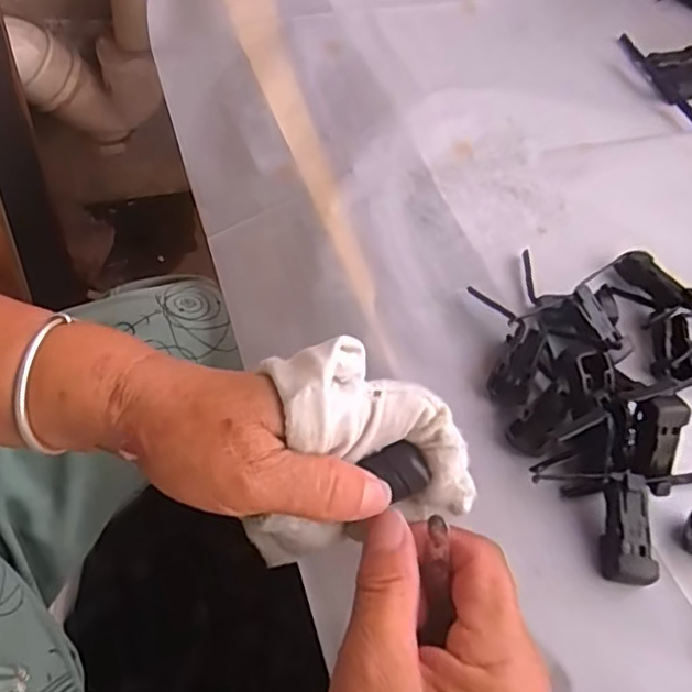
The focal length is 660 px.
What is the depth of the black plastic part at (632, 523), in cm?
31.0
